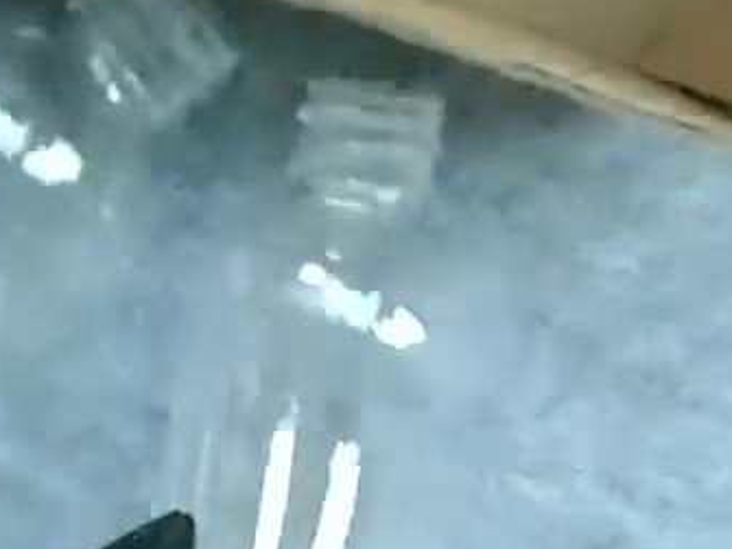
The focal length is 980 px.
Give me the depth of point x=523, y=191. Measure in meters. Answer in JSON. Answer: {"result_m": 0.152}
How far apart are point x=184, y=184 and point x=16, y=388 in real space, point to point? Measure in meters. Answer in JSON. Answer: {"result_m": 0.045}
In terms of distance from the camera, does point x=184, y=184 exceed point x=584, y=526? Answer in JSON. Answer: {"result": false}
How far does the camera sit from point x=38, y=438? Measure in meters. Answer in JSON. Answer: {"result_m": 0.160}
